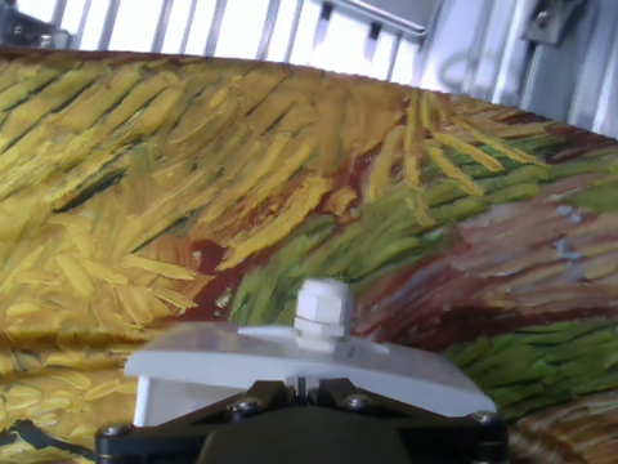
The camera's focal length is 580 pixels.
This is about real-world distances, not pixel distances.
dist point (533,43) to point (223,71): 0.24 m
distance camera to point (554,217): 0.44 m
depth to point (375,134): 0.44 m
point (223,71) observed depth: 0.44 m
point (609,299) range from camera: 0.44 m
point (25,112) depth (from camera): 0.44 m
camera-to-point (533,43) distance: 0.44 m
